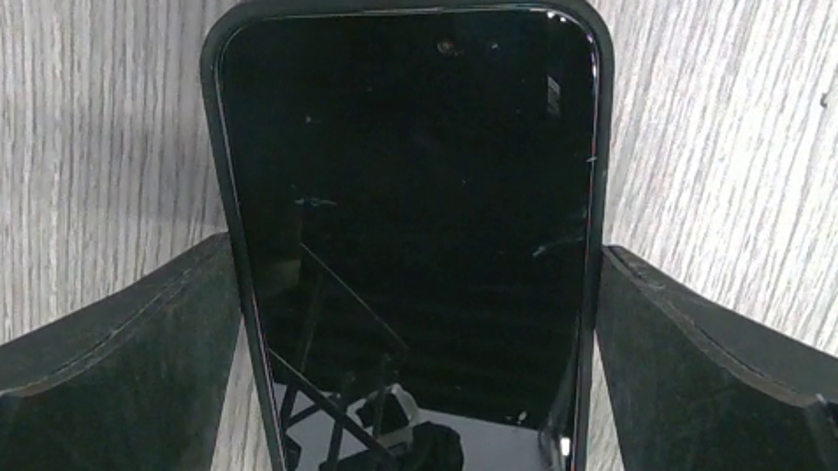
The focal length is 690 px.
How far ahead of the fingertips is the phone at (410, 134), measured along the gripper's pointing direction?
0.011 meters
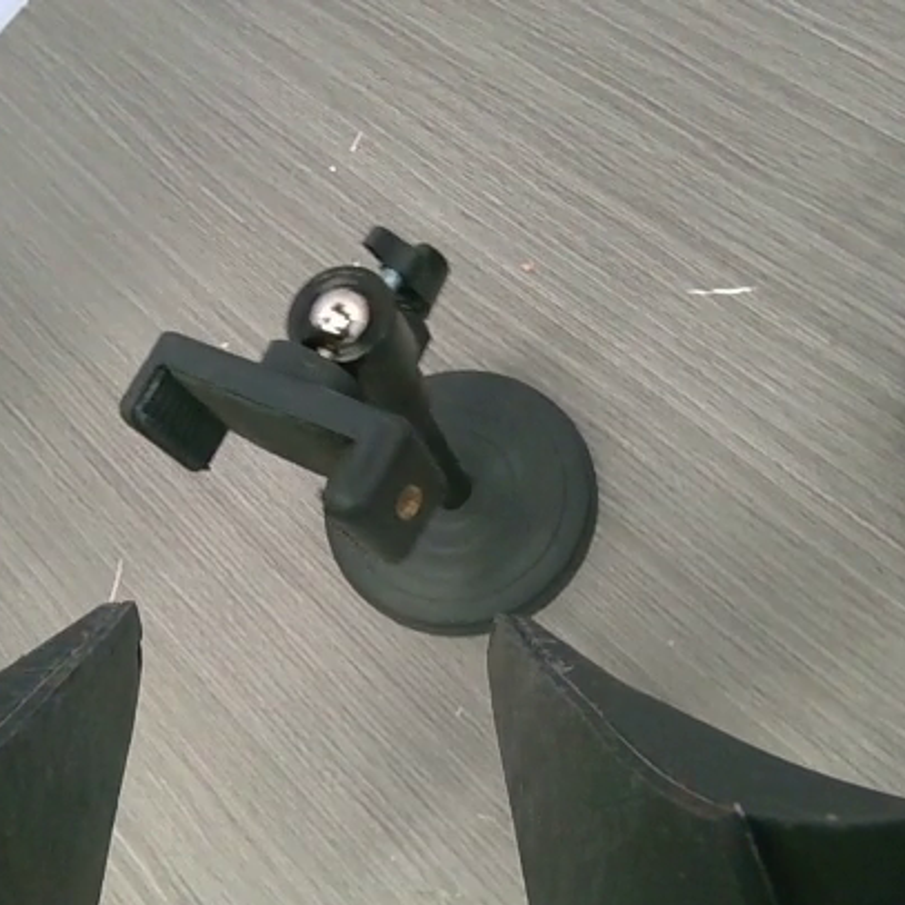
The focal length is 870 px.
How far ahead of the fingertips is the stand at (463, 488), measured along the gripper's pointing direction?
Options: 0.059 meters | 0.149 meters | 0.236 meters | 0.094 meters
0.149 meters
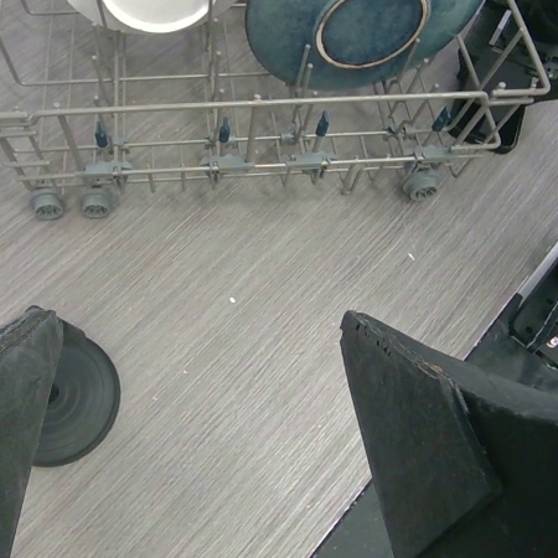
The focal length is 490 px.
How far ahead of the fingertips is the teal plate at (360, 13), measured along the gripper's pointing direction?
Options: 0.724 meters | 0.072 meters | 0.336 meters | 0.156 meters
0.336 meters
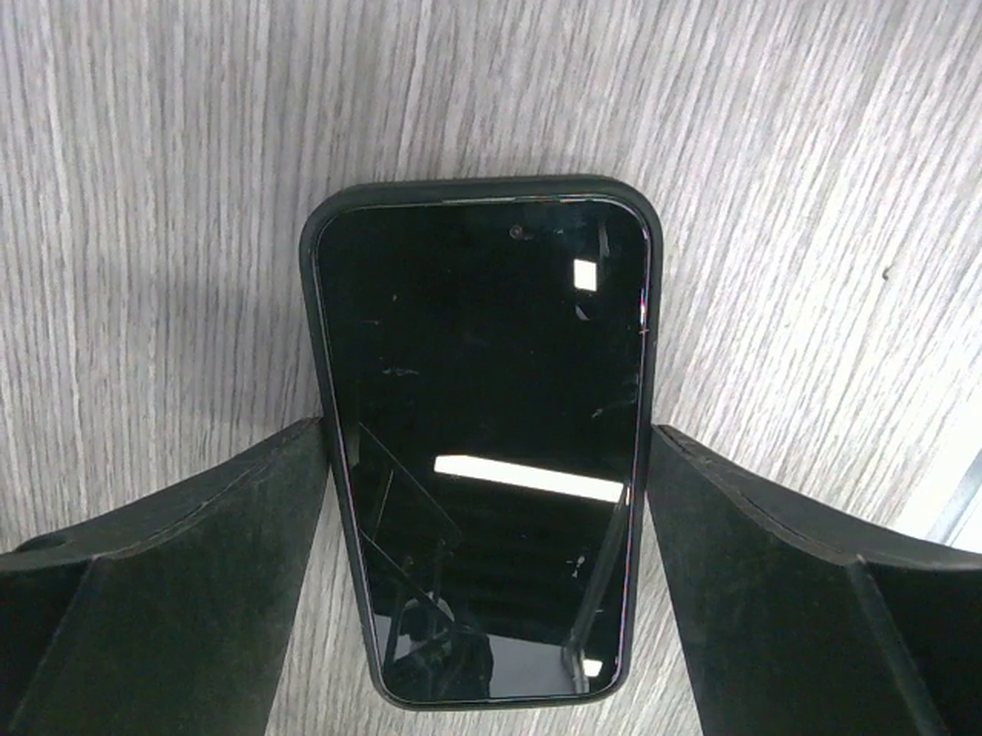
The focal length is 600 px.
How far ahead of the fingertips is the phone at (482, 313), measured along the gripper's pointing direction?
0.011 meters
